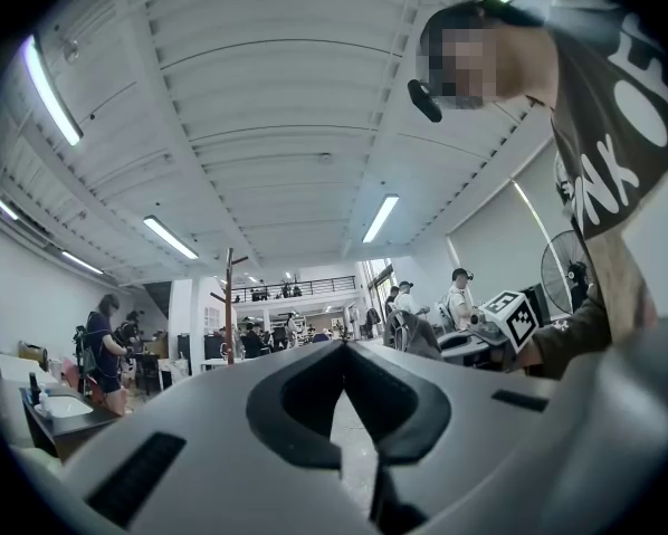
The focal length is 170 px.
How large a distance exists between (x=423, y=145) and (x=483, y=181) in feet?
4.630

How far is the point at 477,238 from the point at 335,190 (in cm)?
275.0

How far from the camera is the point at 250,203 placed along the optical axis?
210.4 centimetres

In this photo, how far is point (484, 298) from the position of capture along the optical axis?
8.514ft

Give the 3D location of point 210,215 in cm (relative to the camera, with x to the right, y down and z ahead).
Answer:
(-181.5, -75.1, 210.3)

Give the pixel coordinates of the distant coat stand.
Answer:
(228, 303)

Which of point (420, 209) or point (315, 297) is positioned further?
point (315, 297)

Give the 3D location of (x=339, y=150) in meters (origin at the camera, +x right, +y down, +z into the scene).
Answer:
(0.046, -1.255, 1.571)

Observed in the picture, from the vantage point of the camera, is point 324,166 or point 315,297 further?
point 315,297

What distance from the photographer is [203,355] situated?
298.9cm

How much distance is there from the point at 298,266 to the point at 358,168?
8.411 feet

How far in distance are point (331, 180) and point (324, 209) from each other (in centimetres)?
58.4

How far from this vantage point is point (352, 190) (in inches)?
86.84

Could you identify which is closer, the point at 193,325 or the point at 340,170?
the point at 340,170

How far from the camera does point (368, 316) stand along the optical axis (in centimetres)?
520.9

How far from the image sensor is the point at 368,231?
8.782ft

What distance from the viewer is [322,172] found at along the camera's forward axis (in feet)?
6.020

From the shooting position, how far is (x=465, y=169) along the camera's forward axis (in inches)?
75.99
